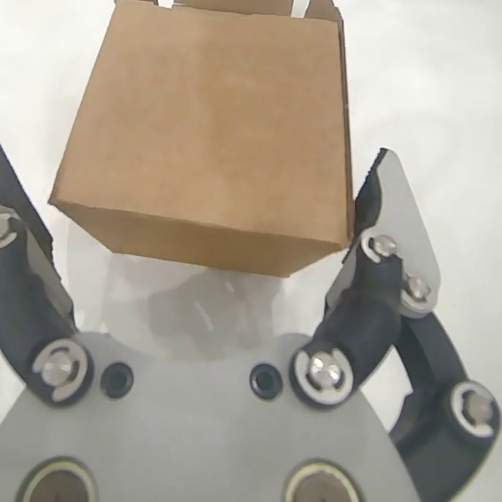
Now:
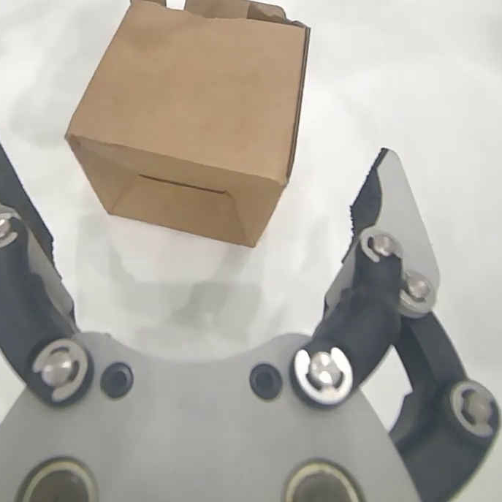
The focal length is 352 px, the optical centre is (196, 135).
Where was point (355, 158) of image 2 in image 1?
hidden
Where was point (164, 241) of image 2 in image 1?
hidden
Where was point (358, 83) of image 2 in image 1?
[410, 97]
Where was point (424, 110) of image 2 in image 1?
[482, 144]
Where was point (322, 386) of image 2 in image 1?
on the gripper
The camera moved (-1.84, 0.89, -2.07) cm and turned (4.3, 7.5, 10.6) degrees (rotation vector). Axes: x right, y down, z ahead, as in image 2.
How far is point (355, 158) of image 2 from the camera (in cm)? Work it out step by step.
Match in image 1: hidden, so can't triangulate
Depth by eye: about 21.2 cm
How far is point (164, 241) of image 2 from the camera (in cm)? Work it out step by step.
Match in image 1: hidden, so can't triangulate
Depth by eye: about 18.3 cm
